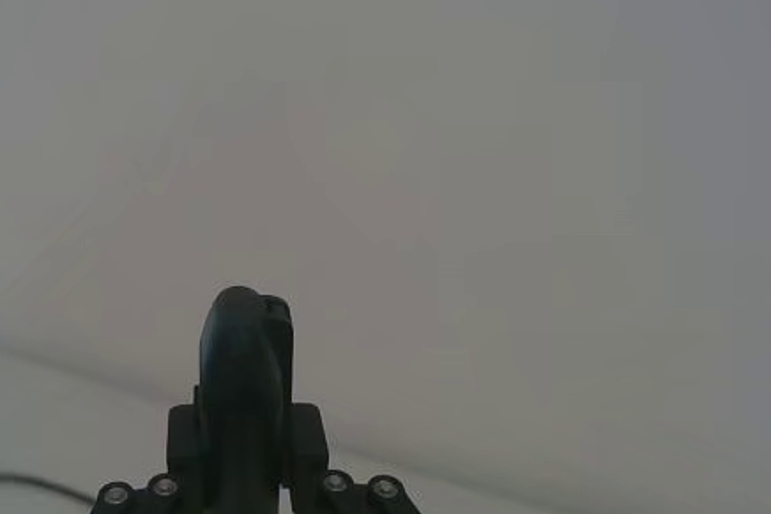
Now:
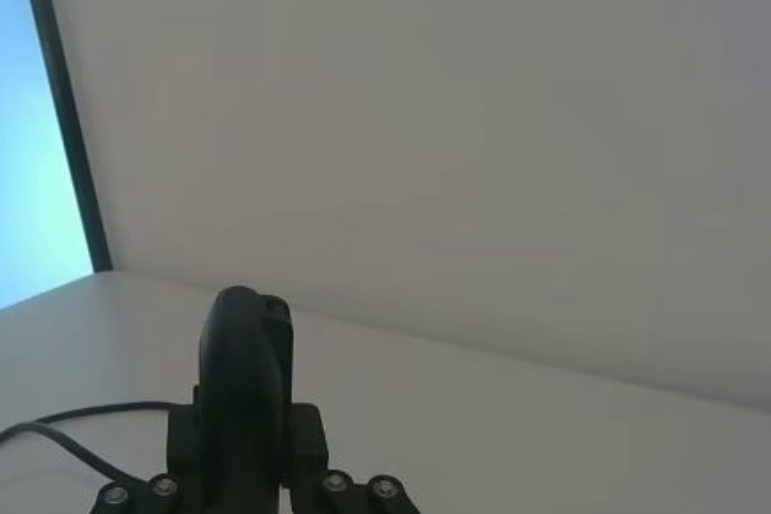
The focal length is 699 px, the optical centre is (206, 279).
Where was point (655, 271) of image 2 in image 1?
[351, 335]
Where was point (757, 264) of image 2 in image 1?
[409, 336]
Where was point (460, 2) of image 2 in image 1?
[239, 123]
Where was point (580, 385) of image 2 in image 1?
hidden
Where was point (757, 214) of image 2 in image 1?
[411, 305]
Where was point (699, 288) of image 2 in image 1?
[376, 349]
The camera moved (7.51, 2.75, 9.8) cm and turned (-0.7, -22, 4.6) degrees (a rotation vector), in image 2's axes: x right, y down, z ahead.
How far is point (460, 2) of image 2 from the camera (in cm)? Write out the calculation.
Same point in image 1: (239, 123)
Lens distortion: small
Corrected for the turn = (239, 123) rotated by (0.7, 22, -4.6) degrees = (513, 85)
Disparity in y = 85 - 2 = 83 px
Pixels from centre = 85 - 279 = -194 px
Depth = (focal length · move down - pixels from centre · move ahead) / disparity = (699 · 2.75 - (-194) · 9.8) / 83 = (1922.25 - (-1901.2)) / 83 = 3823.45 / 83 = 46.1 cm
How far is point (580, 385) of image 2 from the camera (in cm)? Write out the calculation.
Same point in image 1: hidden, so can't triangulate
Estimated depth ≈ 43.2 cm
